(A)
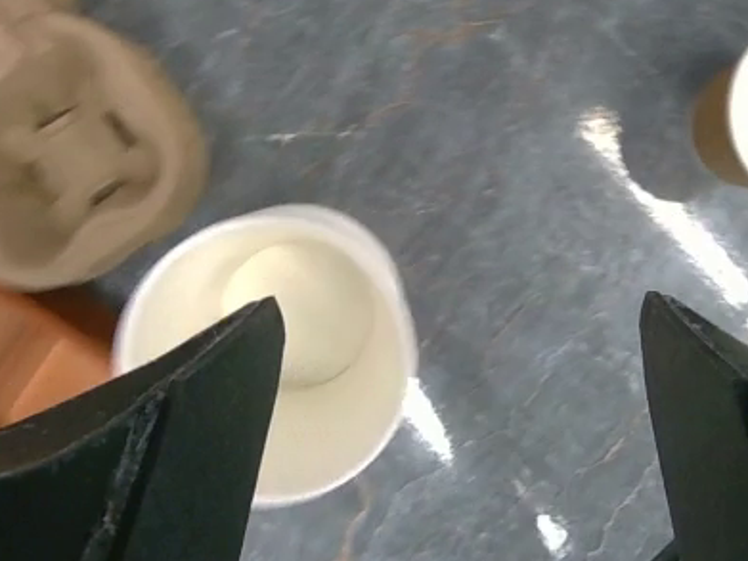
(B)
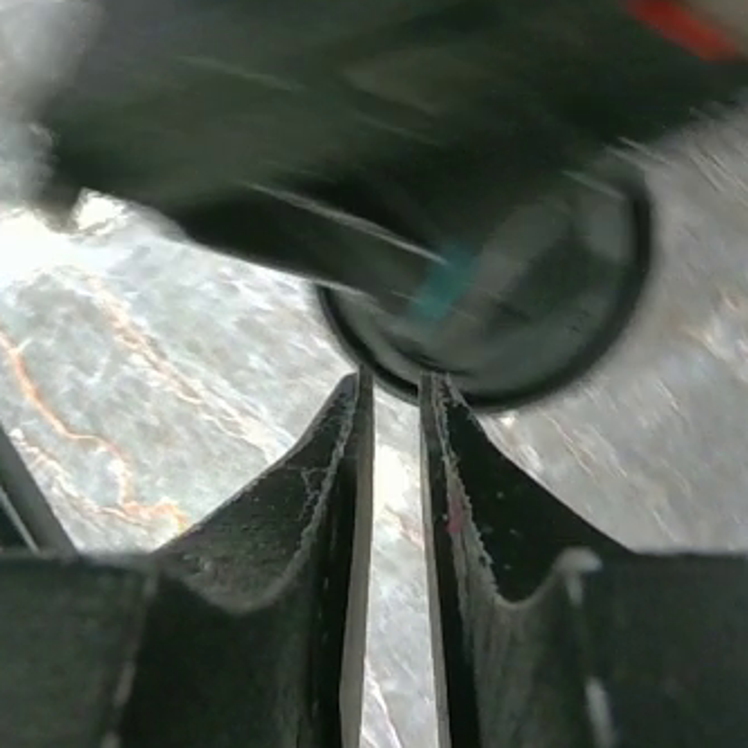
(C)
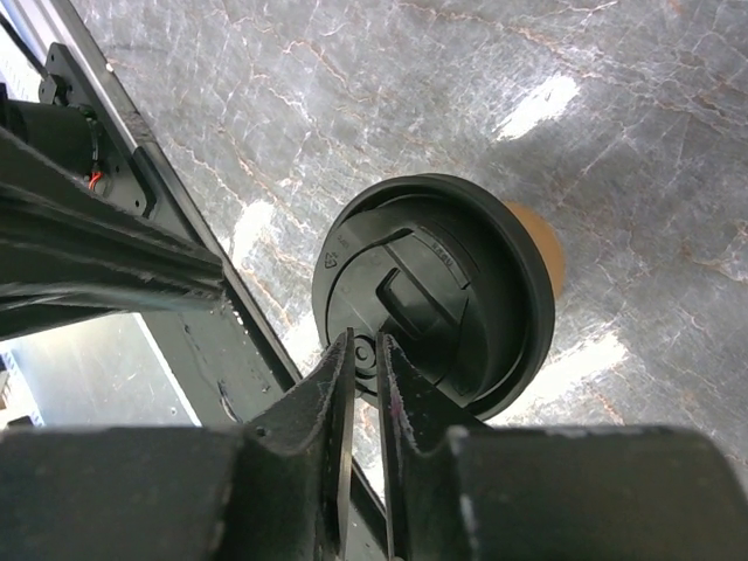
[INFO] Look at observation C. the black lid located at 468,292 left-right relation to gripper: Right.
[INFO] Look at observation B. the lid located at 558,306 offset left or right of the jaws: Right by 0.036 m.
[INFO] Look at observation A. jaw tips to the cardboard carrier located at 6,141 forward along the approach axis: 0.173 m.
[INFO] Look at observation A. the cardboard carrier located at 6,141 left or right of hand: Left.
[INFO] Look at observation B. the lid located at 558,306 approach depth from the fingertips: 0.042 m.
